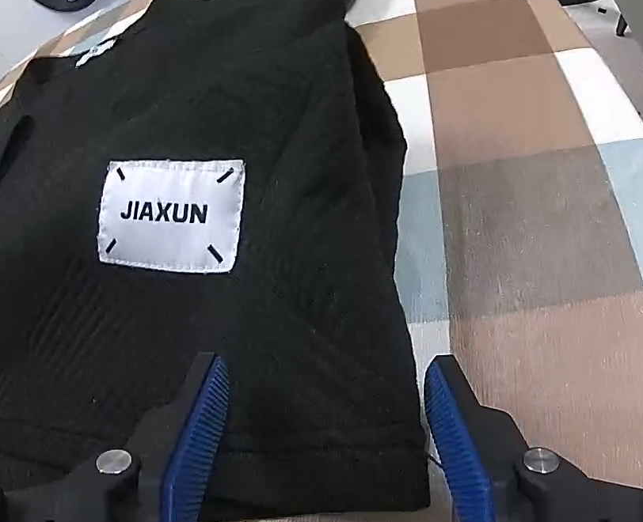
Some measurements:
Give me the depth of the spot at [541, 390].
Answer:
Maybe 134 mm.
the depth at the spot at [637, 218]?
Answer:
That's 149 mm.
is the spot at [532, 216] behind the spot at [62, 7] depth-wise
Answer yes or no.
Answer:
no
Tell me how much more distant the spot at [131, 357] is than the spot at [171, 436].
Answer:
The gap is 96 mm.
Work out how far the spot at [171, 436] is from the spot at [131, 357].
Answer:
Looks like 107 mm.
I want to know how far the spot at [637, 218] is from the spot at [541, 390].
Answer:
The distance is about 74 mm.
What distance is the spot at [62, 508] from the camera at?
Answer:
It's roughly 62 mm from the lens.
The spot at [62, 7] to the spot at [532, 216], how far?
Answer:
Estimated: 2264 mm.
